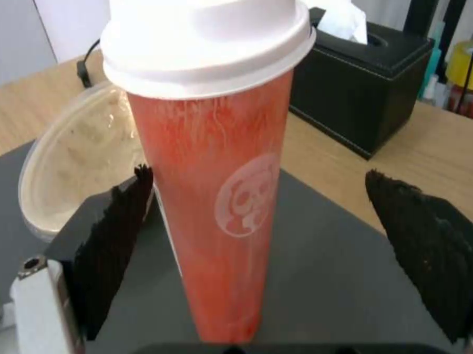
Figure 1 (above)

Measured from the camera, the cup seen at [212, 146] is 10.0 cm away.
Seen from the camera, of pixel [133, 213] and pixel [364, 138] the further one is pixel [364, 138].
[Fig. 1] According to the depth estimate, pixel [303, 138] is 38.2 cm from the camera.
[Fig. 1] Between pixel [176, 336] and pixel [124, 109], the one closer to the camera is pixel [176, 336].
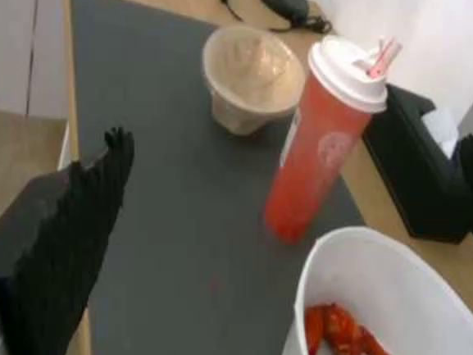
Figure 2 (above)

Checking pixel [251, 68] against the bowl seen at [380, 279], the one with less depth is the bowl seen at [380, 279].
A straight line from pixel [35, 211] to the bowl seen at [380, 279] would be 41.3 cm long.
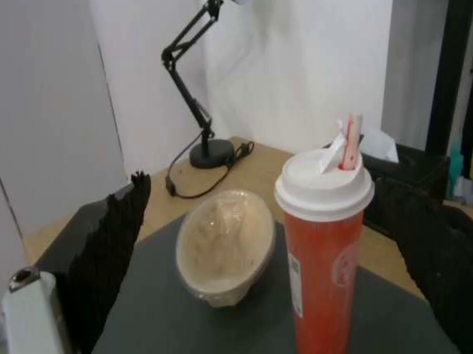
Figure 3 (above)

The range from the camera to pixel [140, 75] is 107.7 cm.
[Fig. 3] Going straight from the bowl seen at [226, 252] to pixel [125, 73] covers 82.9 cm.
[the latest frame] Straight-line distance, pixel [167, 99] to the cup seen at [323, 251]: 101.4 cm.
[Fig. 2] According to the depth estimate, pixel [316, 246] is 38.0 cm from the camera.
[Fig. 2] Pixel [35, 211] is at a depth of 8.5 cm.
